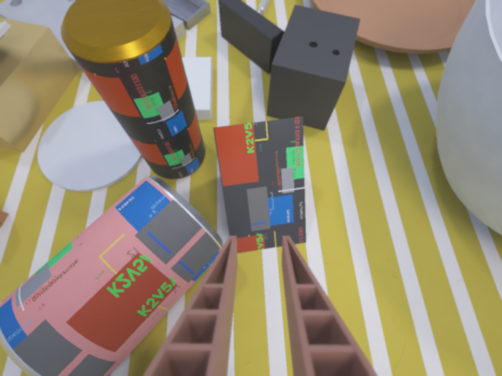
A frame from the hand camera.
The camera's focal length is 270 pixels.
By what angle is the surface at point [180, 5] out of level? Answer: 0°
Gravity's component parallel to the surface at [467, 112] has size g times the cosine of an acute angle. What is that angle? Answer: 10°
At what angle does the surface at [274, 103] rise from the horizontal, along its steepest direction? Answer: 90°
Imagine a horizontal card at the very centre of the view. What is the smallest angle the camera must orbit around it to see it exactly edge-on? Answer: 66°
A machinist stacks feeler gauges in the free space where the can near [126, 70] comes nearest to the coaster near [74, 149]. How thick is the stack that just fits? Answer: 0.005 metres
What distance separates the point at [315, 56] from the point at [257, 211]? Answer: 0.133 metres
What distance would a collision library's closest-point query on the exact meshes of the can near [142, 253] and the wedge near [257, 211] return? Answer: 0.010 metres
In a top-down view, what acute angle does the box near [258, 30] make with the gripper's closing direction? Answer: 47°
